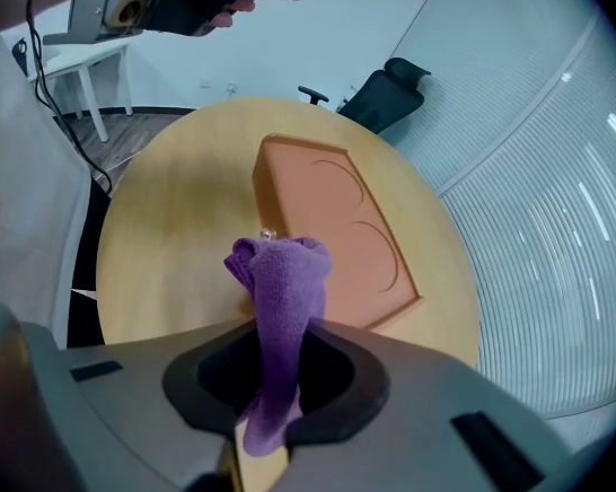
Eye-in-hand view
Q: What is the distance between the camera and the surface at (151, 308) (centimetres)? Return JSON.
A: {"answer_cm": 13}
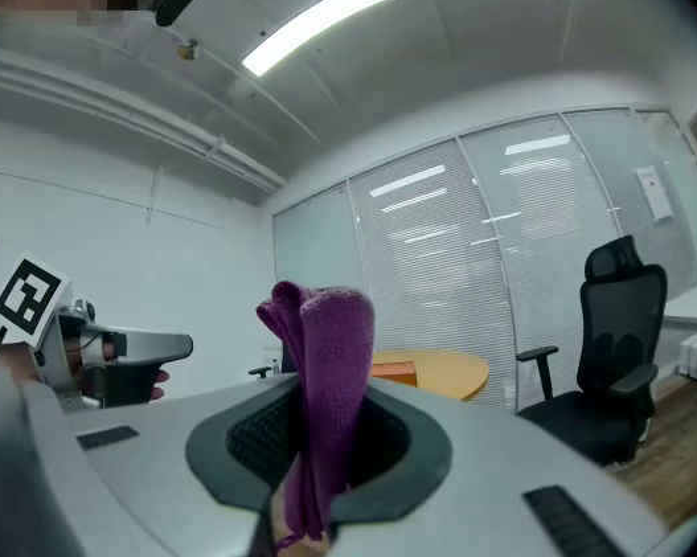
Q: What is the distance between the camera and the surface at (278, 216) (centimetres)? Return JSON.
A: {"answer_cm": 246}
